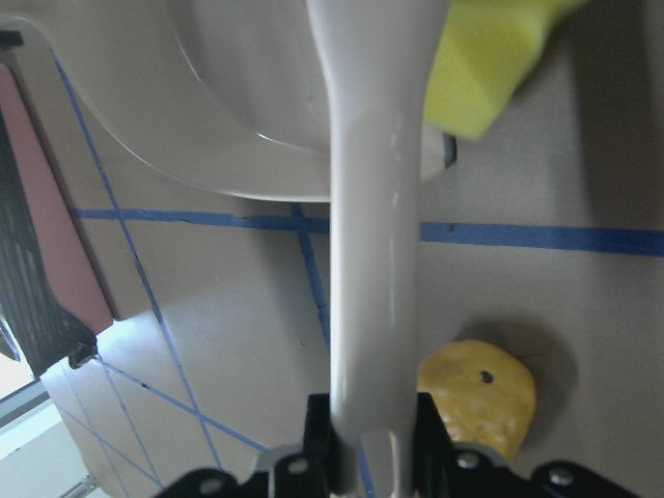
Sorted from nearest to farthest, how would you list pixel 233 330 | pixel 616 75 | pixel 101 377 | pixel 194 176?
pixel 616 75, pixel 194 176, pixel 233 330, pixel 101 377

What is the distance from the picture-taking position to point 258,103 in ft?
0.83

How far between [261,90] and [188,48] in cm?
5.8

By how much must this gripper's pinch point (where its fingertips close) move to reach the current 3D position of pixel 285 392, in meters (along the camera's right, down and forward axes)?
(-0.053, 0.057, 0.222)

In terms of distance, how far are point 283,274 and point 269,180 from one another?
84 millimetres

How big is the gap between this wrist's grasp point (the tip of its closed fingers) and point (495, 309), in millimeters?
95

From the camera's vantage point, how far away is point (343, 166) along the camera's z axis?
12.3 cm

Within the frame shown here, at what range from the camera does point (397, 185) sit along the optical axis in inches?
4.79

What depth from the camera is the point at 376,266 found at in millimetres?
124

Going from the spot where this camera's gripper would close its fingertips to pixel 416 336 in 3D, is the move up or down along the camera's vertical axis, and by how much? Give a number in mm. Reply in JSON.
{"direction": "up", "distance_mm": 35}

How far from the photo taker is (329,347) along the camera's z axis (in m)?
0.32

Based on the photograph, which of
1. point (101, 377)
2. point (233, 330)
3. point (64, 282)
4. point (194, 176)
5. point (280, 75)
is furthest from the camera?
point (101, 377)

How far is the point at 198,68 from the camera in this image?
0.27m

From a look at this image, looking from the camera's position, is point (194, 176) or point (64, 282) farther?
point (64, 282)

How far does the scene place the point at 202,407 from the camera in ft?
1.67

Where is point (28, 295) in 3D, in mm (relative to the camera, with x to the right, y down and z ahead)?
(-313, 50, 482)

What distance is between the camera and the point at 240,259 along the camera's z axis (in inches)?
13.41

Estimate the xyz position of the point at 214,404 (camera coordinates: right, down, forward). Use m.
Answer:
(-0.125, 0.160, 0.485)

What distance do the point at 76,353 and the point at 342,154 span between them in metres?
0.52

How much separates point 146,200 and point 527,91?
12.20 inches

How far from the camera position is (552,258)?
0.20m

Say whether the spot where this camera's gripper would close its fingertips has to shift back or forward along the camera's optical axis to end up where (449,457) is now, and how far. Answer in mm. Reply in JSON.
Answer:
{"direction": "back", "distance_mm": 43}

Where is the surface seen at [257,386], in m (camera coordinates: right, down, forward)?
(-0.068, 0.120, 0.408)

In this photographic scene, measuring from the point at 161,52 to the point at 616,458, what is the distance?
0.31 metres

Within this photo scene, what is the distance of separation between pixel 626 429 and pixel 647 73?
0.15 meters

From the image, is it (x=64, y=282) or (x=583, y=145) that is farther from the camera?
(x=64, y=282)

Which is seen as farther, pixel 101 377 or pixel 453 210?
pixel 101 377
